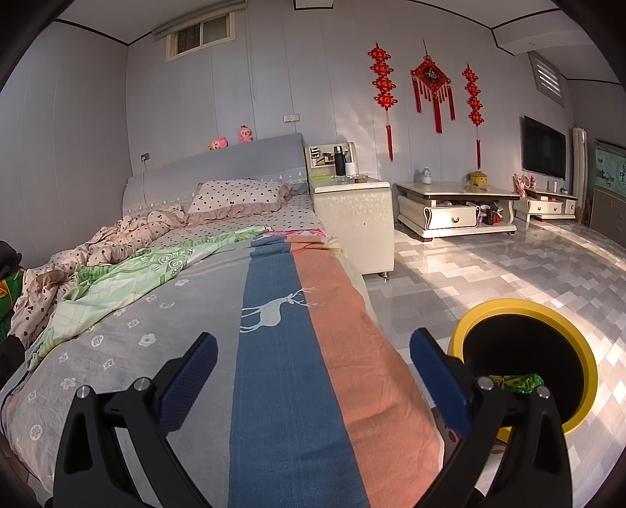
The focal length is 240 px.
[request] Find a bed and give the pixel.
[reply] [187, 312]
[request] the camera and the glossy tiled floor at [489, 269] more than 3 metres apart?
[reply] no
[request] Pixel [365, 150] and the white deer: which one is nearer to the camera? Reply in plain English.
[reply] Of the white deer and pixel [365, 150], the one nearer the lens is the white deer.
[request] Compute the depth of pixel [287, 191] in camera coordinates. Reply in plain English.
[reply] The distance between the lens and pixel [287, 191] is 1.86 metres.
